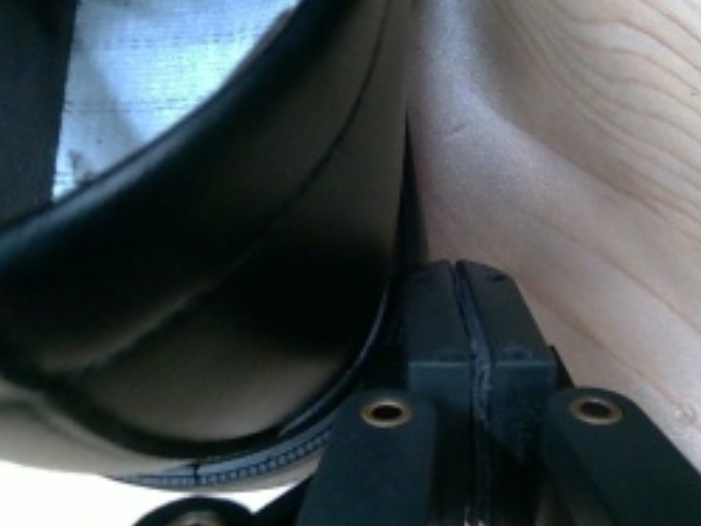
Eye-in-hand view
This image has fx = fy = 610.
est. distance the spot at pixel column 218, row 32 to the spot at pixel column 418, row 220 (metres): 0.07
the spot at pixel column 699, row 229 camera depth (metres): 0.13
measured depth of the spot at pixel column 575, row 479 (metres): 0.06
